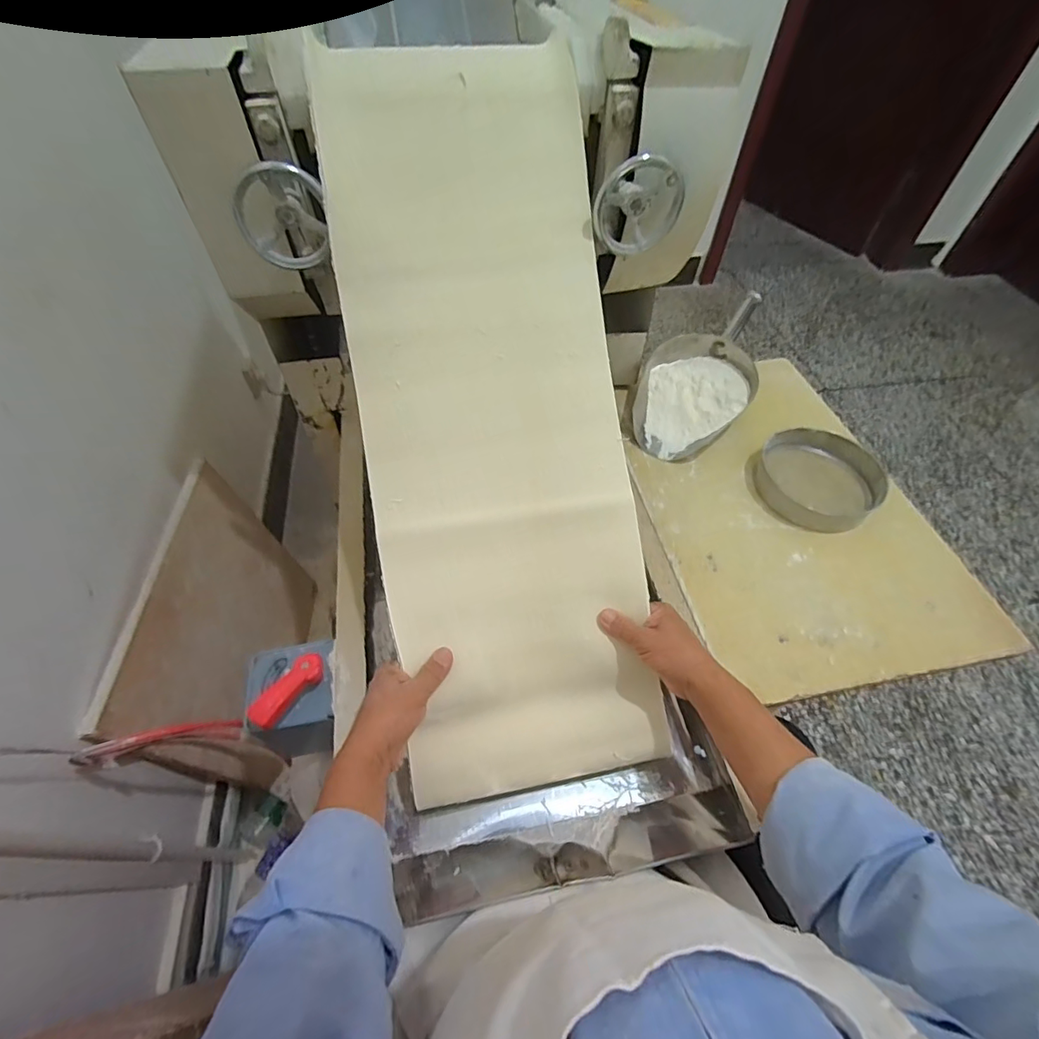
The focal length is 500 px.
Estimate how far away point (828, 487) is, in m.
0.708
